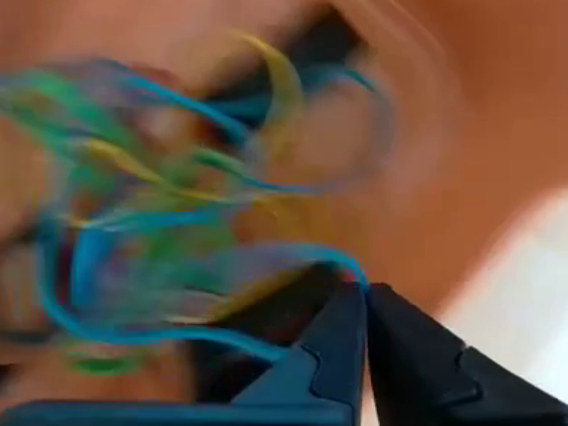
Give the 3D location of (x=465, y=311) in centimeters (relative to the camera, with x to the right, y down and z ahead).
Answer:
(6.6, 3.6, 16.7)

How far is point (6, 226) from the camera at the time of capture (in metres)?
0.139

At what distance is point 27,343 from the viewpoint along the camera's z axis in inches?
5.76

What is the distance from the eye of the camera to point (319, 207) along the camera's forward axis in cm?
15.3

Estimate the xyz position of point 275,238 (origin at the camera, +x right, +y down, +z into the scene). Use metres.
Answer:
(-0.003, 0.008, 0.151)

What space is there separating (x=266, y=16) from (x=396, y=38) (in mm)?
41

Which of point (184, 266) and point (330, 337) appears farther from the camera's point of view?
point (184, 266)

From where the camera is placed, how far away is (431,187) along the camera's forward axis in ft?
0.519

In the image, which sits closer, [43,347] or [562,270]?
[43,347]

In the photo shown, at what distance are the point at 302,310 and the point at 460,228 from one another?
0.062 meters

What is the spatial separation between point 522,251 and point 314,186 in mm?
81

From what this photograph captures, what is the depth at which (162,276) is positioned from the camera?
145mm

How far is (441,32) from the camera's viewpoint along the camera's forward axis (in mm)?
148

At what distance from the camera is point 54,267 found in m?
0.141

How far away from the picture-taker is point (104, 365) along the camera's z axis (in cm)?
15.0

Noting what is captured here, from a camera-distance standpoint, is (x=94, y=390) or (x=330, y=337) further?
(x=94, y=390)

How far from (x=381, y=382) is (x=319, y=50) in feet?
0.323
